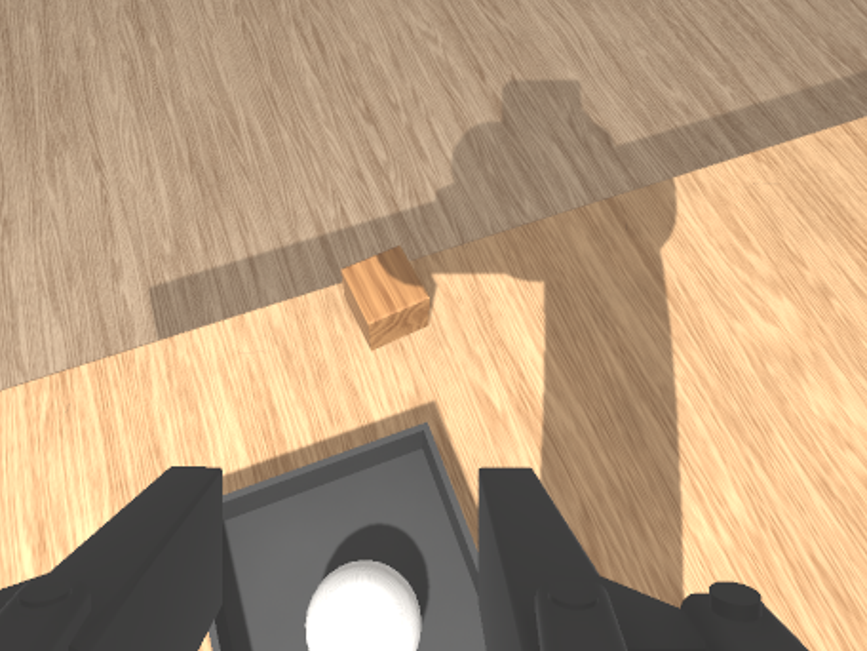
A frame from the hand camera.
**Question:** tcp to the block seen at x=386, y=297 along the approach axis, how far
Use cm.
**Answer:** 34.4cm

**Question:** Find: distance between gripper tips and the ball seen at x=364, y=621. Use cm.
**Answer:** 26.8cm

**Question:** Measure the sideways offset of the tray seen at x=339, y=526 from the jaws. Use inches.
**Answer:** 1.3in to the left

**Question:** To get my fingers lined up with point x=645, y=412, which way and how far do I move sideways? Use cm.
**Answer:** 15.2cm to the right

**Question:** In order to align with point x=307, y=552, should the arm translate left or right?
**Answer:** left

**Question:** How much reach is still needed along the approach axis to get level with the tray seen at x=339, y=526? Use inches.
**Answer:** 12.1in

